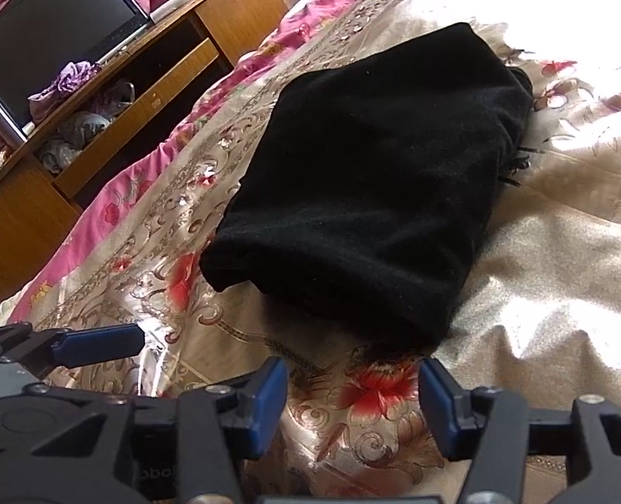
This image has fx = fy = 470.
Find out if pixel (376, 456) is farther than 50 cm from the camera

no

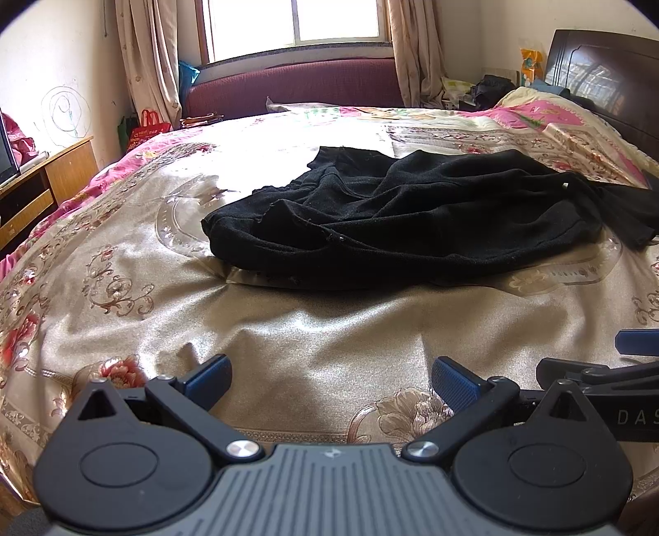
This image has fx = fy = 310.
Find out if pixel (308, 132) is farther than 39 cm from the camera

yes

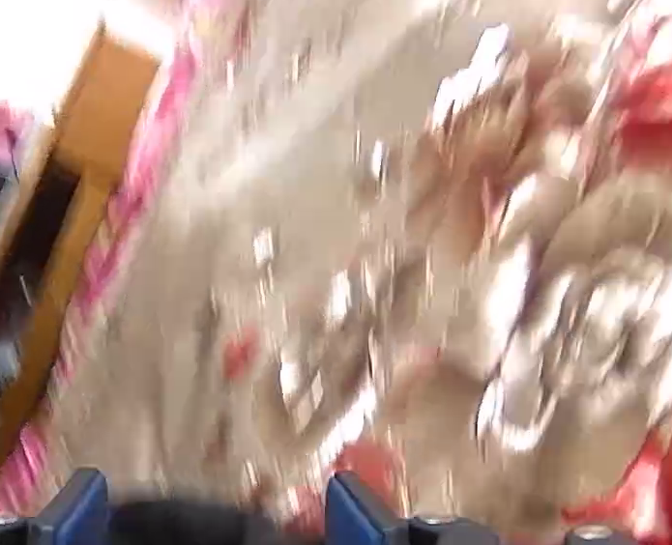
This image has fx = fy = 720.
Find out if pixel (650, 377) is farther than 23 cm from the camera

no

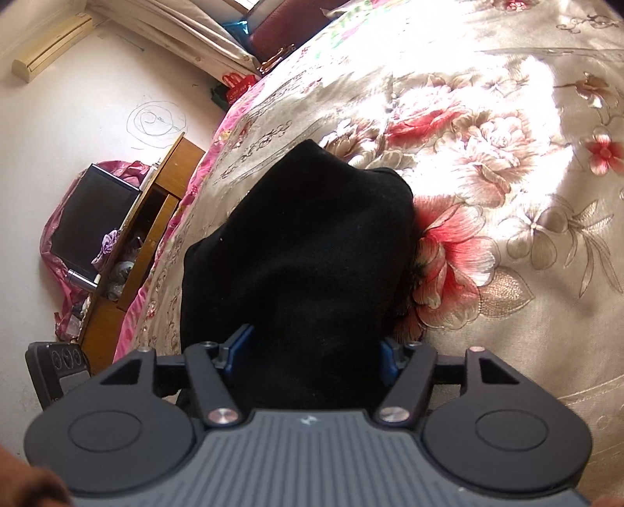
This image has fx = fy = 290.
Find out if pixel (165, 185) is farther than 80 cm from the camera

yes

